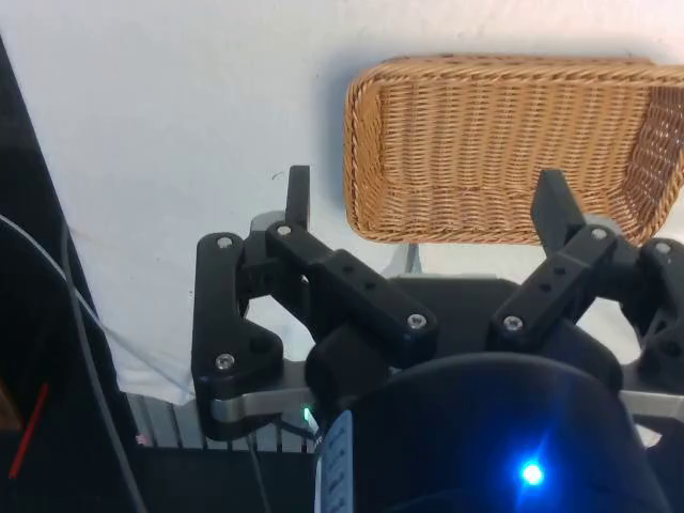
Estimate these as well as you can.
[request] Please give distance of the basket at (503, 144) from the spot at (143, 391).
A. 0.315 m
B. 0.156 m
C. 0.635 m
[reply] C.
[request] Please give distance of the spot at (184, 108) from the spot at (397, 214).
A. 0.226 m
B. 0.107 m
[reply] A.
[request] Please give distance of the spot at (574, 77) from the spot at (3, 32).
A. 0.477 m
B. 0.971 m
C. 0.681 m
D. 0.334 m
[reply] A.
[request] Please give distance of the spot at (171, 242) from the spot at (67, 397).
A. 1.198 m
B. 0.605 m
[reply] B.
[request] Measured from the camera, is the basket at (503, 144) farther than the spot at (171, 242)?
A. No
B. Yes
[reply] A.
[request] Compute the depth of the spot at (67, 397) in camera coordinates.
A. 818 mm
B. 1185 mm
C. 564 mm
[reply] B.
